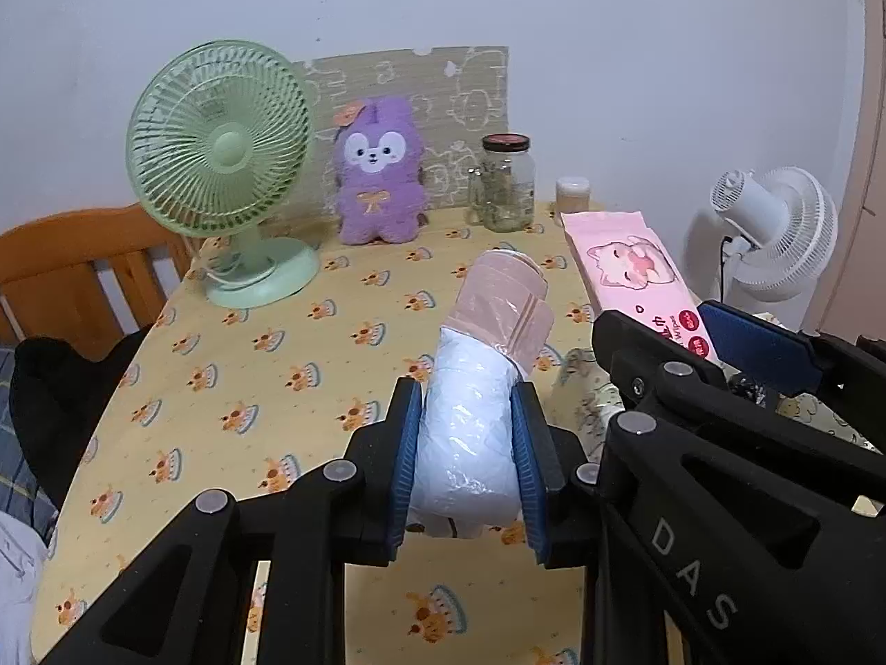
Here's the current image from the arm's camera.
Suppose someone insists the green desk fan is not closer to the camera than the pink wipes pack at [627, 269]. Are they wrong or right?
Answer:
Right.
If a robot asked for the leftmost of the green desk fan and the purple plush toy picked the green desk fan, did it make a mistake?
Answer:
No.
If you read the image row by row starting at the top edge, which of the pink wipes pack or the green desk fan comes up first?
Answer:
The green desk fan.
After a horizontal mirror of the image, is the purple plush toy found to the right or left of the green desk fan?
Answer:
Left.
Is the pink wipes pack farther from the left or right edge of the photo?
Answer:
Left.
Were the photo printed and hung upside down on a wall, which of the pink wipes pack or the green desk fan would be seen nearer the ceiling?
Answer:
The pink wipes pack.
